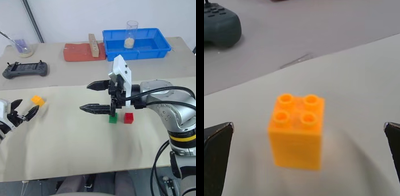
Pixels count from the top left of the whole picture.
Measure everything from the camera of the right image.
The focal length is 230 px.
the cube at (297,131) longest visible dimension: 2 inches.
